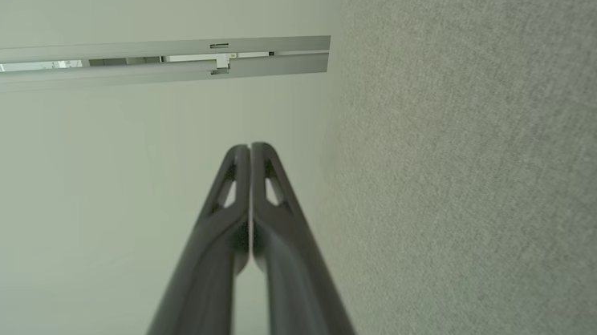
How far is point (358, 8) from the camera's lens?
1.101 ft

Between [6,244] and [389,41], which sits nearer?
[389,41]

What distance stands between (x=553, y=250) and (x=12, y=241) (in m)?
1.117

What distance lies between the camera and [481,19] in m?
0.195

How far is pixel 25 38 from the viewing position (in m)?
0.636

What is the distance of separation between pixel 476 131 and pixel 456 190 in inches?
1.42

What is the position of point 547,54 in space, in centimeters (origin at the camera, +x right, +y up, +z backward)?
(9.6, 4.4, -16.5)

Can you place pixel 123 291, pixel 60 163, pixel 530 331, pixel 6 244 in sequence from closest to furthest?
pixel 530 331, pixel 60 163, pixel 6 244, pixel 123 291

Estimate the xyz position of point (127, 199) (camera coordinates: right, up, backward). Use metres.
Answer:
(-0.409, -0.080, -0.909)

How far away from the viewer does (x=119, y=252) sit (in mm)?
1012

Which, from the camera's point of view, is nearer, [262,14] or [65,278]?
[262,14]

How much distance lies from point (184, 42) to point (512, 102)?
642 mm

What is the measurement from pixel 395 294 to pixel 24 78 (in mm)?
741

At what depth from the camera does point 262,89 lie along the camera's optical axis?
802 mm

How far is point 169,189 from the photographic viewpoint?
36.03 inches

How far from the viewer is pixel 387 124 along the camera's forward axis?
0.296 meters

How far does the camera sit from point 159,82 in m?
0.747

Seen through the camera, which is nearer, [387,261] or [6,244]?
[387,261]

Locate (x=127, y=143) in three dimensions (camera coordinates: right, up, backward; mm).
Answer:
(-372, 49, -816)

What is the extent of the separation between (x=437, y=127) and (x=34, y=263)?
43.51 inches

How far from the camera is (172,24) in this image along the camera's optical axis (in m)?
0.682

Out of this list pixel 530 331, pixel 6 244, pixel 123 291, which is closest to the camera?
pixel 530 331

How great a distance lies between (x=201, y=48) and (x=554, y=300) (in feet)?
2.213
